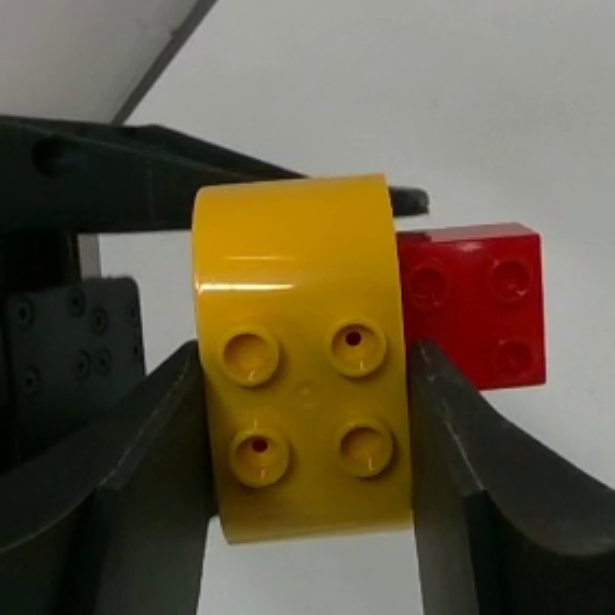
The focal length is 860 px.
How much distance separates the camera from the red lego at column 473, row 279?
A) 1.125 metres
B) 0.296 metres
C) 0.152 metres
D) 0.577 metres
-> C
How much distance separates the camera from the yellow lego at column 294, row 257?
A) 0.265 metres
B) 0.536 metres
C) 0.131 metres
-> C
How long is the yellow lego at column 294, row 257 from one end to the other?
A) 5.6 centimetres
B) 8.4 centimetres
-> A
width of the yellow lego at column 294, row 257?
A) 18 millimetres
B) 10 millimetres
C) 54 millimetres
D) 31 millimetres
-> D
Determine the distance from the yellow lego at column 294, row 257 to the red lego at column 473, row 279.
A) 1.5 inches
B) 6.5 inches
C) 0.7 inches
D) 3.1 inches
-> A
